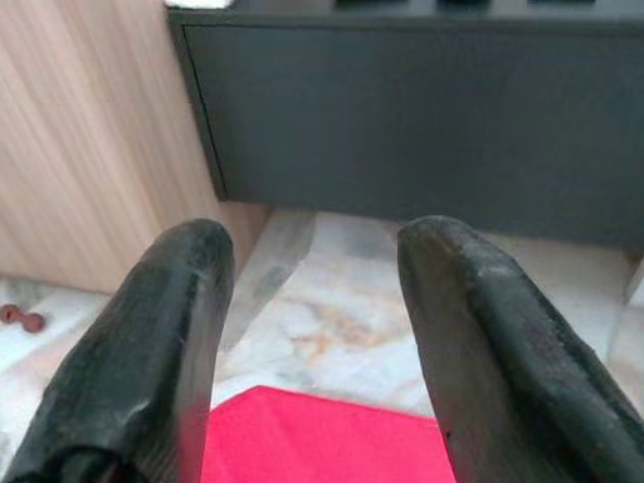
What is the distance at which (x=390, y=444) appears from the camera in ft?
1.227

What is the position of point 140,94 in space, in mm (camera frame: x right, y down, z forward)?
(-250, -201, 676)

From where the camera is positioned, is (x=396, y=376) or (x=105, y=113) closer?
(x=105, y=113)

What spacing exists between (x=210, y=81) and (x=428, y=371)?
737 millimetres

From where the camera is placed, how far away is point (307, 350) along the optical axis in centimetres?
95.1

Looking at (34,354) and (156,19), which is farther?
(34,354)

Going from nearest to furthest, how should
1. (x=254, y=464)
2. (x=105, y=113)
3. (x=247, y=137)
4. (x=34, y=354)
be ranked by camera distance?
(x=254, y=464) < (x=105, y=113) < (x=247, y=137) < (x=34, y=354)

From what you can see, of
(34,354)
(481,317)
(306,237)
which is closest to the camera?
(481,317)

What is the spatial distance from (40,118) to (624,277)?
1.066 m

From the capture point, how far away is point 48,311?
3.451ft

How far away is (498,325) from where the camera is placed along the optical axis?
0.064 m

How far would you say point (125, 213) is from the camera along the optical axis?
0.761 metres

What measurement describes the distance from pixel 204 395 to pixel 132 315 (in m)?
0.019

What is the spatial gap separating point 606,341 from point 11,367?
1.122 metres

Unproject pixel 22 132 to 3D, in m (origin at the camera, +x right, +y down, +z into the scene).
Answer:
(-0.425, -0.154, 0.687)

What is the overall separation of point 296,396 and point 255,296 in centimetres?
65.5

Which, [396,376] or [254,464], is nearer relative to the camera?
[254,464]

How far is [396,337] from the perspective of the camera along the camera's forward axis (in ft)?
3.157

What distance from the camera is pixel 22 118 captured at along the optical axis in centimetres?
66.8

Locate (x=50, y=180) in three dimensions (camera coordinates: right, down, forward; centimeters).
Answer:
(-41.7, -9.4, 75.0)

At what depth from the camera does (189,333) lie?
0.064 metres

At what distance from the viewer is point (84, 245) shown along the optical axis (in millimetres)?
860

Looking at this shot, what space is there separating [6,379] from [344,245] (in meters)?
0.733
